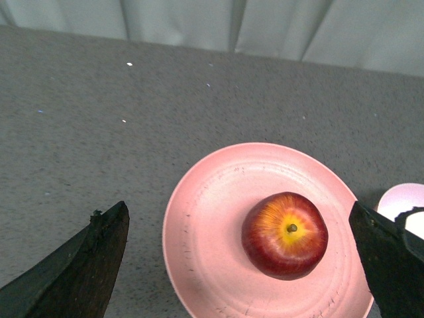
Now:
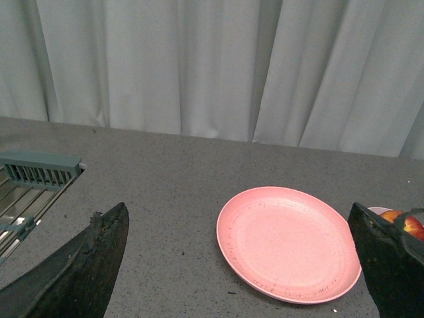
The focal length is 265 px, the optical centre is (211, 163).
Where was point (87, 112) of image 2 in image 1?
out of view
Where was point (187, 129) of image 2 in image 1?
[136, 29]
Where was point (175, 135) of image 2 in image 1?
[117, 40]
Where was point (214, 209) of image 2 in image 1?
[167, 177]
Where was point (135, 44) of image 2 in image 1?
out of view
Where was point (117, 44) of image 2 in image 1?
out of view
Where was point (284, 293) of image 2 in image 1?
out of view
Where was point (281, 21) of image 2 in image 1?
out of view
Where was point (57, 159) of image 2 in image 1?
out of view
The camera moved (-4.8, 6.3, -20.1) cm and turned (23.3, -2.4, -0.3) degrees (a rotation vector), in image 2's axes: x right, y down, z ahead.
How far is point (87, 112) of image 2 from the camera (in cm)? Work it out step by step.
Same point in image 1: out of view, so can't triangulate
Estimated depth: about 75.8 cm
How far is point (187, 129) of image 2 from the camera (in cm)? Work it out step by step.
Same point in image 1: (136, 29)
Lens distortion: small
Without the rotation = (136, 29) rotated by (-23.3, 2.4, 0.3) degrees = (156, 147)
Shift in x = 156 - 187 = -31 px
Pixels from centre = 156 - 211 = -55 px
Depth = (focal length * move right - pixels from centre * move ahead) / shift = (265 * (-4.8) - (-55) * (-20.1)) / (-31) = (-1272 - 1105.5) / (-31) = -2377.5 / (-31) = 76.7 cm
